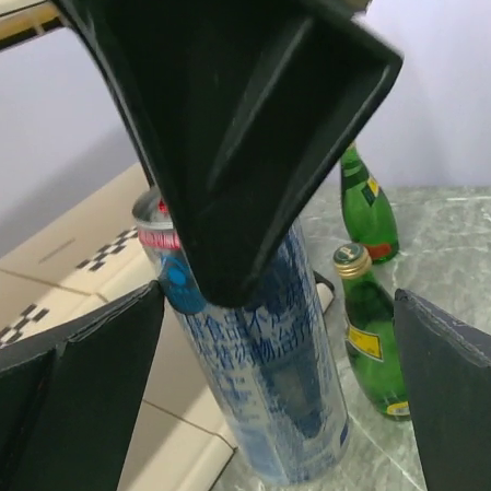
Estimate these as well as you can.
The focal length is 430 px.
Which way should the green bottle @ (366,211) slide to reach the nearer side edge of the photo, right or left?
right
If the green bottle @ (366,211) were removed, would the number of items to the right of the gripper, from the camera's view, go down?
yes
